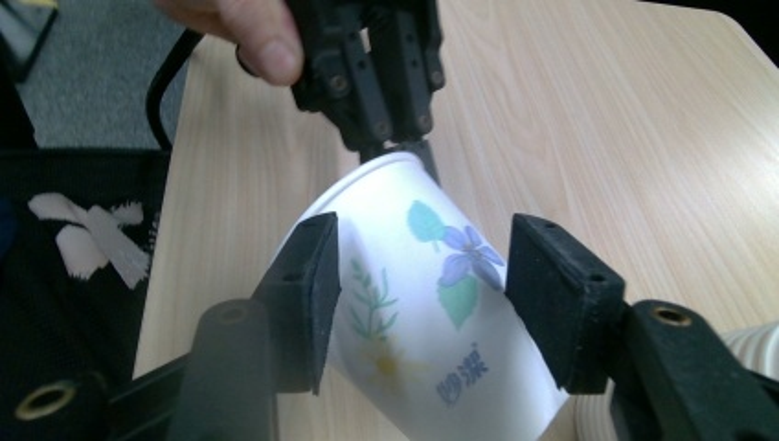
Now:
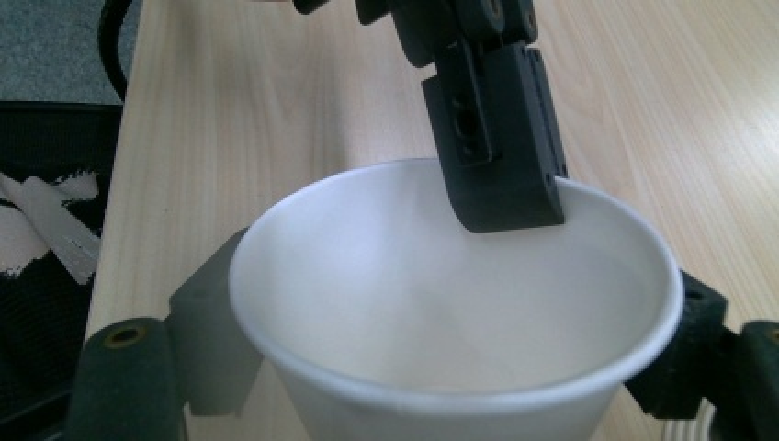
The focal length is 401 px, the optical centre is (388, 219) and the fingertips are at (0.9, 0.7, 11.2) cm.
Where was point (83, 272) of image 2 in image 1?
[132, 279]
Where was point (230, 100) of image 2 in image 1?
[248, 146]
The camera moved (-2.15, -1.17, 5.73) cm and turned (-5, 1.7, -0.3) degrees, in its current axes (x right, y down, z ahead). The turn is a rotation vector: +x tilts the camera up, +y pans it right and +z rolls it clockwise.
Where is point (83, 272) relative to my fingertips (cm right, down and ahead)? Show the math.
Match in image 1: (132, 279)
Lens distortion: small
With the camera's turn undone = (132, 279) rotated by (5, -1.7, 0.3) degrees = (117, 243)
Shift in x = 117 - 83 = 34 px
Pixels from centre = 117 - 388 = -271 px
Depth = (focal length · move right - pixels from centre · move ahead) / shift = (401 · (-2.15) - (-271) · 5.73) / 34 = (-862.15 - (-1552.83)) / 34 = 690.68 / 34 = 20.3 cm
Right of the camera ≈ -15.7 cm
Down from the camera ≈ 2.7 cm
From the fingertips = (right, down, depth) - fingertips = (-15.7, 2.7, 20.3) - (0.9, 0.7, 11.2) = (-16.6, 2.0, 9.1) cm
Is that point where the fingertips would close? no
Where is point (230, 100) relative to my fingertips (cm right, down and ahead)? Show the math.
Match in image 1: (248, 146)
Lens distortion: small
With the camera's turn undone = (248, 146) rotated by (5, -1.7, 0.3) degrees = (232, 107)
Shift in y = 107 - 100 = 7 px, too small to triangulate
Depth by eye ≈ 19.4 cm
Right of the camera = (x - centre x) · depth / focal length = (230 - 388) · 19.4 / 401 = -7.6 cm
Down from the camera = (y - centre y) · depth / focal length = (100 - 219) · 19.4 / 401 = -5.8 cm
From the fingertips = (right, down, depth) - fingertips = (-7.6, -5.8, 19.4) - (0.9, 0.7, 11.2) = (-8.5, -6.5, 8.2) cm
Is that point where the fingertips would close? no
